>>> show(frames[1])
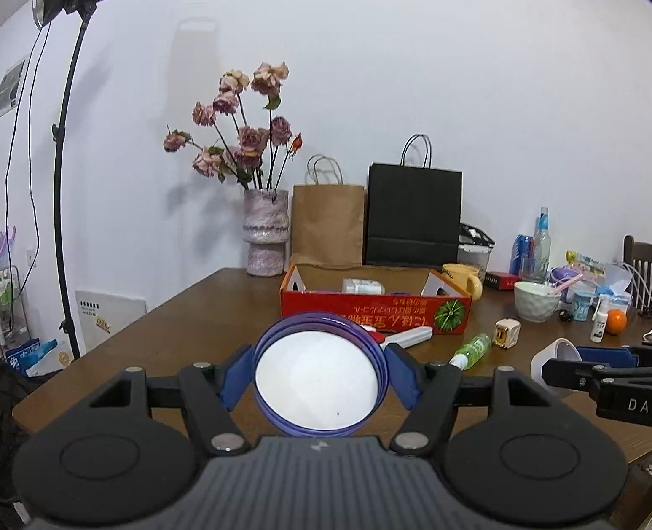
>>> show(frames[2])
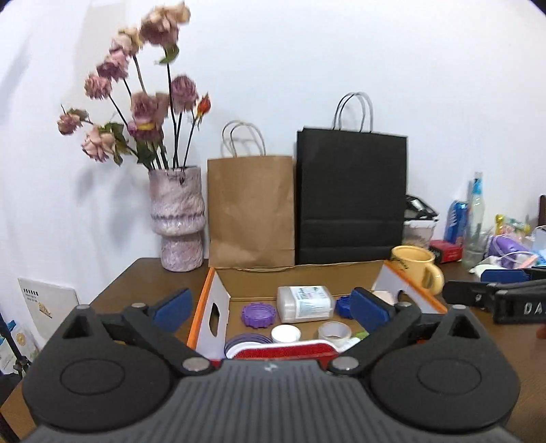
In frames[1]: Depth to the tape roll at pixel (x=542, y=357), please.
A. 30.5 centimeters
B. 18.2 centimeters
B
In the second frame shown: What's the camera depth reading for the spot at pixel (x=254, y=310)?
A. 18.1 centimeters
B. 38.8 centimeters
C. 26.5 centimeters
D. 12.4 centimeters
B
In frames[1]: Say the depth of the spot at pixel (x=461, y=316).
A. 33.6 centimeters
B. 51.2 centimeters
B
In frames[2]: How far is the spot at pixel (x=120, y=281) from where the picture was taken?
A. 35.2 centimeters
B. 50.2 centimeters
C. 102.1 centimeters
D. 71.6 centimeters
B
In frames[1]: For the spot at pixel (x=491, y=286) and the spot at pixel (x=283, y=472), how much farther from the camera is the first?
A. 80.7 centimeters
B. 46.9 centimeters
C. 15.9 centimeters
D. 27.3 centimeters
A
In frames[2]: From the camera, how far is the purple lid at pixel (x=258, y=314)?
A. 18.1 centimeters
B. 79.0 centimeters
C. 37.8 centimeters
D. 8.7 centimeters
C
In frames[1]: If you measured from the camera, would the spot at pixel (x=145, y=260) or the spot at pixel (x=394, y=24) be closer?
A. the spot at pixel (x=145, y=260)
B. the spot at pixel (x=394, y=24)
B
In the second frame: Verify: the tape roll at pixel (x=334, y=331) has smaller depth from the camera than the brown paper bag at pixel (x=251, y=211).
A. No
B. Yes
B
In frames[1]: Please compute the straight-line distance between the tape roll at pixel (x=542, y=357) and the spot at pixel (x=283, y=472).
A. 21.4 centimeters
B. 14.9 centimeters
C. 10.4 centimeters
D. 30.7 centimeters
A
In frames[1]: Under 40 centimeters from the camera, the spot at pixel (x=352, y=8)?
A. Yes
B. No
B
